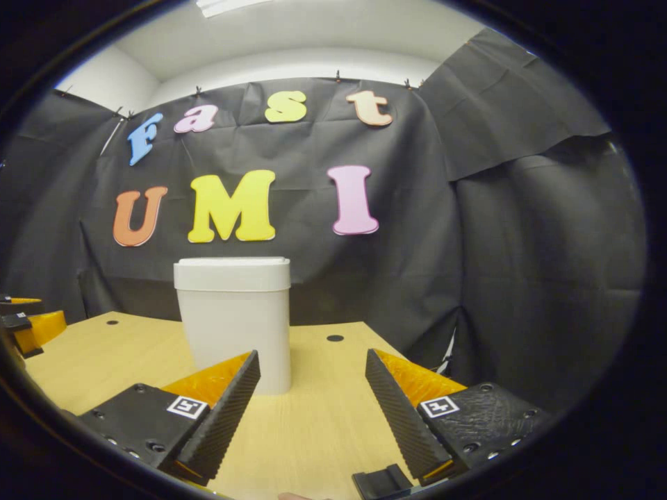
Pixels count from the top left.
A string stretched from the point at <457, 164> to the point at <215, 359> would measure 98.8 cm.
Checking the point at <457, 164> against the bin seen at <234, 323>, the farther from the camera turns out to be the point at <457, 164>.
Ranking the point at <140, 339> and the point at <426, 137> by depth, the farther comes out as the point at <426, 137>.
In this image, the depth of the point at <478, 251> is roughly 66.2 cm.
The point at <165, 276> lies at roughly 67.1 cm from the camera.
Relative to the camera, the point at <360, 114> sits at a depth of 79.0 cm.
